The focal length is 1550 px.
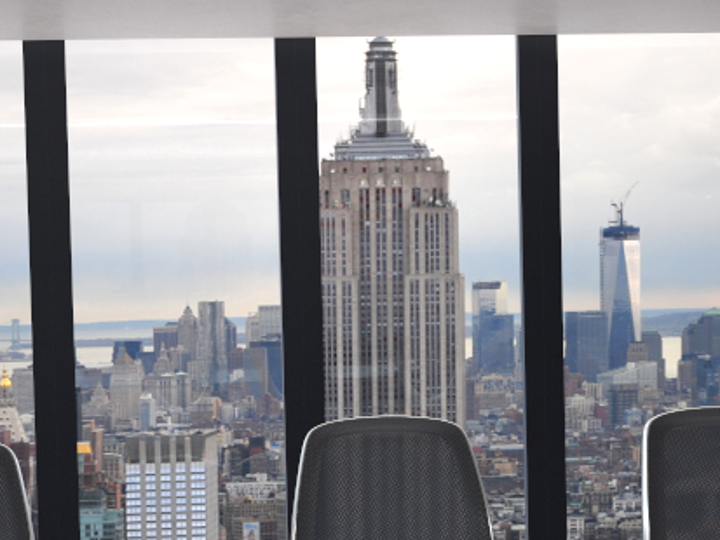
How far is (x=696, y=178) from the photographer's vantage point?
7.53m

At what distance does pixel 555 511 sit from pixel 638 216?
146 cm

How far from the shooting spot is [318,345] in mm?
7180

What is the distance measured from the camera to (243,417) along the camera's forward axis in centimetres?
713

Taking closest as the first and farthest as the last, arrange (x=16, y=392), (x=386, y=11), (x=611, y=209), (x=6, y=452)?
1. (x=6, y=452)
2. (x=386, y=11)
3. (x=16, y=392)
4. (x=611, y=209)

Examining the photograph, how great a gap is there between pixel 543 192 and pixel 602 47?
2.44 feet

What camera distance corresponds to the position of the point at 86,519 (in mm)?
6999

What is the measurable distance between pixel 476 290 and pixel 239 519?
61.0 inches

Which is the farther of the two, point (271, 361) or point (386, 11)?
point (271, 361)

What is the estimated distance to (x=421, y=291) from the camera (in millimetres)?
7287

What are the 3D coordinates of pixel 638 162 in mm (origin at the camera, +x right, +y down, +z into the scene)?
(1319, -507, 7481)

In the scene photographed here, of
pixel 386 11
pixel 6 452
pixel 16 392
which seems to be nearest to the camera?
pixel 6 452

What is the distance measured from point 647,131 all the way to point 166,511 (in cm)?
290

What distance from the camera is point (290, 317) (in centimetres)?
715

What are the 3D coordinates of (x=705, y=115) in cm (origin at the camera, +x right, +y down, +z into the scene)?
(164, -73, 754)

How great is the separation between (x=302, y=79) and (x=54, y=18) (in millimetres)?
1404

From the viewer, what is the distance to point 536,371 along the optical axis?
7.38 meters

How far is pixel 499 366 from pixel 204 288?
145cm

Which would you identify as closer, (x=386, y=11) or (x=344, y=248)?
(x=386, y=11)

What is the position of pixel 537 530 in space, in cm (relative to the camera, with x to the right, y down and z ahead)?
(84, 124, 738)

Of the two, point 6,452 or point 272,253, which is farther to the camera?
point 272,253

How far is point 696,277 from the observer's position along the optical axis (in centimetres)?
754

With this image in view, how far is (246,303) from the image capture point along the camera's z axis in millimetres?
7131
